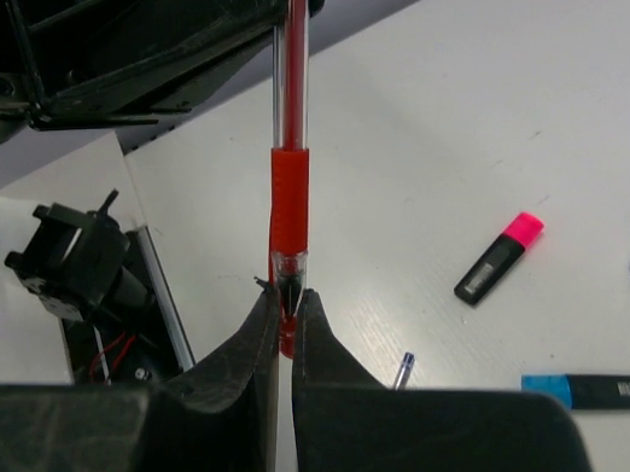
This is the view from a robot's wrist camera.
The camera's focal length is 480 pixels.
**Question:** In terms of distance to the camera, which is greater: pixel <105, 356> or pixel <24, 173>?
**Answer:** pixel <24, 173>

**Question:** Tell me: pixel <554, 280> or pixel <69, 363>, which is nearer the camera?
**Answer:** pixel <554, 280>

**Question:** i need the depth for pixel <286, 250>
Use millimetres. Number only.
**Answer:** 137

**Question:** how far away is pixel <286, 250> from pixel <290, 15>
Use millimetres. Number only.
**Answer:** 62

